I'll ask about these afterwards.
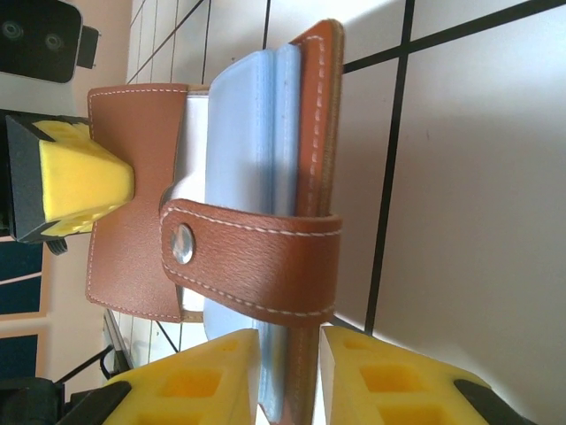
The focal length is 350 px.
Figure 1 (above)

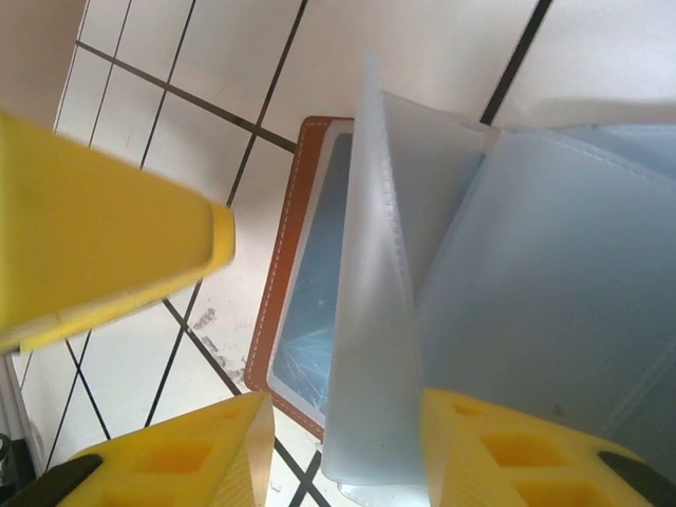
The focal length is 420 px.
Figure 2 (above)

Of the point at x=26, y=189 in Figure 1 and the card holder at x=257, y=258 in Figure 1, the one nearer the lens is the card holder at x=257, y=258 in Figure 1.
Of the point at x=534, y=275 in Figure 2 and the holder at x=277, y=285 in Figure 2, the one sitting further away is the holder at x=277, y=285 in Figure 2.
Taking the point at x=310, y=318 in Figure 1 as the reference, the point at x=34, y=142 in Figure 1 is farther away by 75 mm.
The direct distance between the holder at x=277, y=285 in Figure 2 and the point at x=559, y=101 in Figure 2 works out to 105 mm.
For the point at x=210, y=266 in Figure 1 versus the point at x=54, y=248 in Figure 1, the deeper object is the point at x=54, y=248 in Figure 1.
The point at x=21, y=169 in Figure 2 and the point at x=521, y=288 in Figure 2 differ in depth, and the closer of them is the point at x=21, y=169 in Figure 2.
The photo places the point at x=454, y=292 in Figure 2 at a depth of 104 mm.
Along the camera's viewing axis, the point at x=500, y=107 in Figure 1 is 90 mm out.
